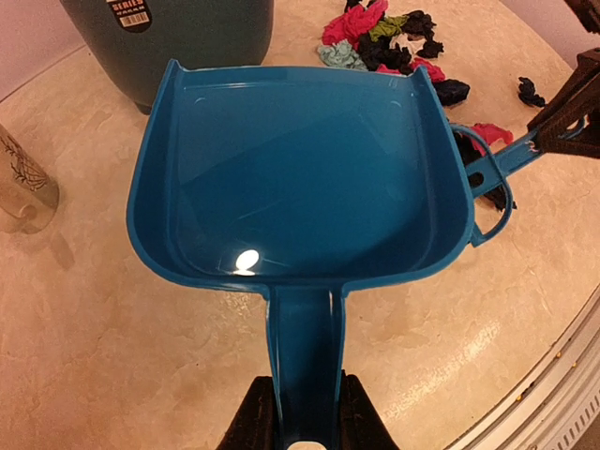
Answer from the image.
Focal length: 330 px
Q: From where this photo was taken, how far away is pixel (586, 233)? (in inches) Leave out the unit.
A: 12.5
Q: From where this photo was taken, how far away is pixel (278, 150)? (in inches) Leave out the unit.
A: 5.0
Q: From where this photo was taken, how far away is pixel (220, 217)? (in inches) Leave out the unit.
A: 4.7
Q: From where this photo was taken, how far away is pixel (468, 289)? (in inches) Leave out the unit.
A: 11.6
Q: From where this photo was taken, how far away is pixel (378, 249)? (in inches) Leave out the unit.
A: 4.6
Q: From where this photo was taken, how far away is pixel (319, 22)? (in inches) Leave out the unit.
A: 16.6
